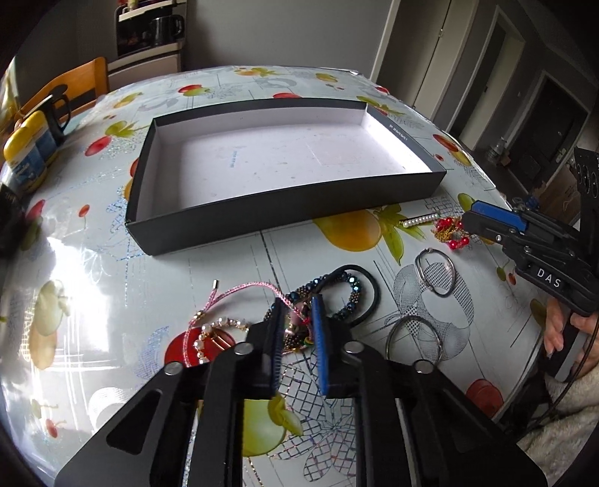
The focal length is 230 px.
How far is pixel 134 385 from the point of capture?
9.8 cm

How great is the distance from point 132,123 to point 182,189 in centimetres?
23.6

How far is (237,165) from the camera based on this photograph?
8.44 inches

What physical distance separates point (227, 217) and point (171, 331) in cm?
8.5

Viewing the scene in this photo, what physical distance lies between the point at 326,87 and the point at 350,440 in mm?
565

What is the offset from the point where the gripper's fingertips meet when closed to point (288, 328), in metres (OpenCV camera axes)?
(-0.007, 0.013, 0.001)

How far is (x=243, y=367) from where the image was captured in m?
0.07

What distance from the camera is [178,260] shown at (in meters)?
0.15

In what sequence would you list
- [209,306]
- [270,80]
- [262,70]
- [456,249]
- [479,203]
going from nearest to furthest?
[209,306] → [479,203] → [456,249] → [270,80] → [262,70]

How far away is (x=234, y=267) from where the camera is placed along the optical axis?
15.8cm

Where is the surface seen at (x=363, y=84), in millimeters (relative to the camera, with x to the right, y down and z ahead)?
(171, -442, 492)

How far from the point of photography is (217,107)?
223 mm

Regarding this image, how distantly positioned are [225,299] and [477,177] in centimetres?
43.0

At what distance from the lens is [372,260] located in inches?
6.95

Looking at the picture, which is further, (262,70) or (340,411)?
(262,70)

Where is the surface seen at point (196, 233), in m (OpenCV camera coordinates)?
(-0.073, -0.010, 0.152)

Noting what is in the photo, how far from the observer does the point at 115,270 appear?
5.46 inches

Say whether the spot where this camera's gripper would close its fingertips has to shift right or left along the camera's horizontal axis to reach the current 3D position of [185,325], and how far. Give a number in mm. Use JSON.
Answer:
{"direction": "left", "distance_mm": 73}

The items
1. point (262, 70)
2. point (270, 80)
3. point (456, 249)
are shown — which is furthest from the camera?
point (262, 70)

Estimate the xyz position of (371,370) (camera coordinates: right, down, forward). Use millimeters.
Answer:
(23, 39, 64)

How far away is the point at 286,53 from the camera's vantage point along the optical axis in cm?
103.9

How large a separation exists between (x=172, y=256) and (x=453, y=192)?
33.0 cm

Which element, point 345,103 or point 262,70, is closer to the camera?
point 345,103

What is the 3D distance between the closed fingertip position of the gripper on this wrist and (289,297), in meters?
0.02

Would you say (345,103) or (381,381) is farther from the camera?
(345,103)

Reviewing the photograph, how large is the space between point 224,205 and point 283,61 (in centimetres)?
147.0

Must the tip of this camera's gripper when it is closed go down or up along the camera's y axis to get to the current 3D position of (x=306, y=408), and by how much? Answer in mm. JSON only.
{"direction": "down", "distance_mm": 59}
